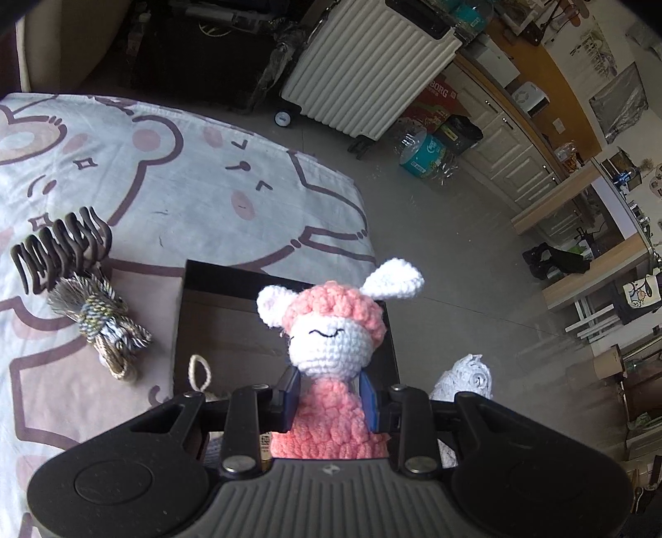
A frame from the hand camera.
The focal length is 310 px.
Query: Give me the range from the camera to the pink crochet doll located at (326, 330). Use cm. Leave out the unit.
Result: 14.0
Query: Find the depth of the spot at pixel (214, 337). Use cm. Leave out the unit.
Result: 27.1
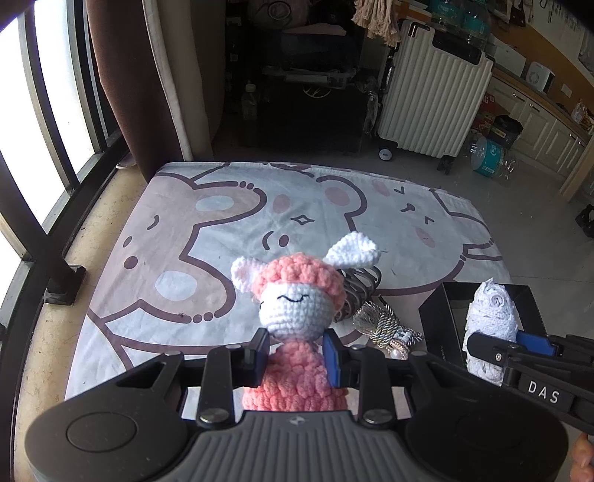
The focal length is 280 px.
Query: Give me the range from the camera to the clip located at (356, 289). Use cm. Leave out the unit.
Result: 32.7
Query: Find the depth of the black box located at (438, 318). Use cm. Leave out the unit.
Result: 31.6
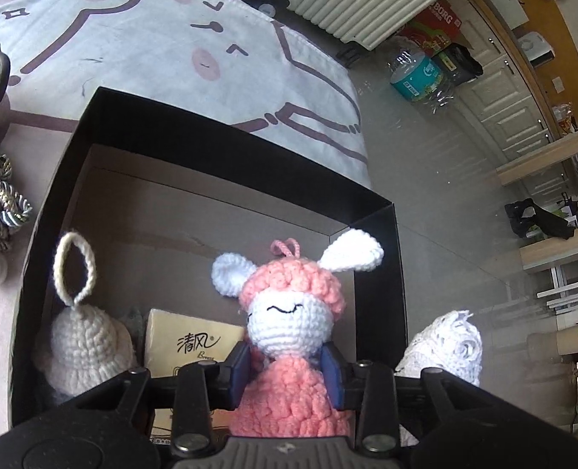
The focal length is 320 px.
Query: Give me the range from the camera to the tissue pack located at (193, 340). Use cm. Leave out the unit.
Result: 14.4
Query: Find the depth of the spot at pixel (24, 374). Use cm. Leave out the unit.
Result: 7.3
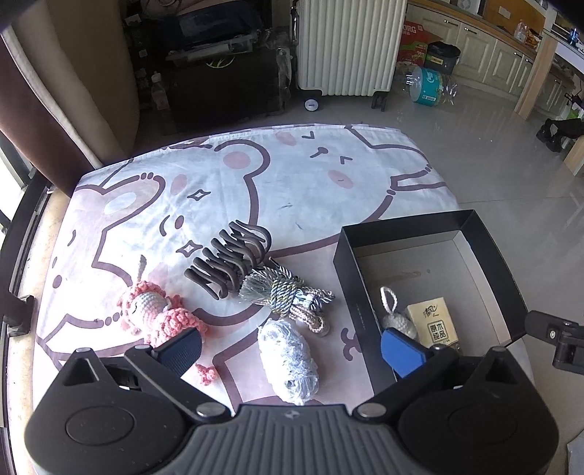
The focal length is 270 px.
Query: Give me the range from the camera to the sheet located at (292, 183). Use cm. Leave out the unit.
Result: 40.3
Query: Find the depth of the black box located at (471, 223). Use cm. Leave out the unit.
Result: 30.7
